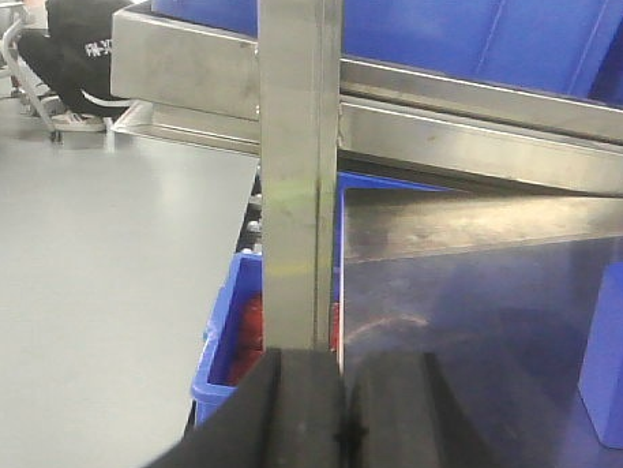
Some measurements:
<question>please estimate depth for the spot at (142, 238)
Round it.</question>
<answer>208 cm</answer>
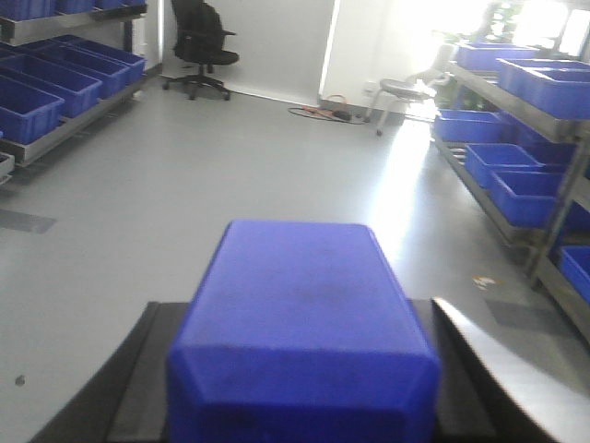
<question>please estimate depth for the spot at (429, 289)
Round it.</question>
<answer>197 cm</answer>
